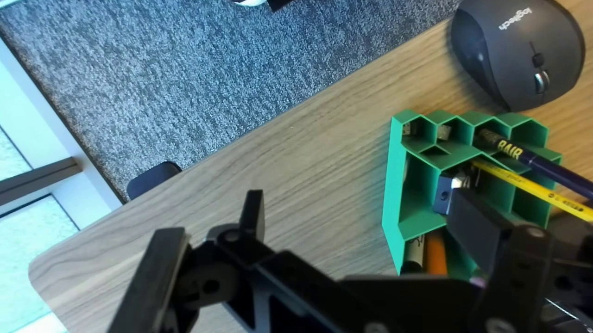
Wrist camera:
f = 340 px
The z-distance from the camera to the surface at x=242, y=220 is 127mm.
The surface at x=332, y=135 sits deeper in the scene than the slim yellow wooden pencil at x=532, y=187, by 89mm.
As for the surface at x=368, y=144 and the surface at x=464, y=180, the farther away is the surface at x=368, y=144.
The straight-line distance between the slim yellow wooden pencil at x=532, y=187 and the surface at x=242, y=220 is 194mm.
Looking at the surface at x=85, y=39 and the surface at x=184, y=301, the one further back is the surface at x=85, y=39.
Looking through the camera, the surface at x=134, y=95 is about 1104mm away.
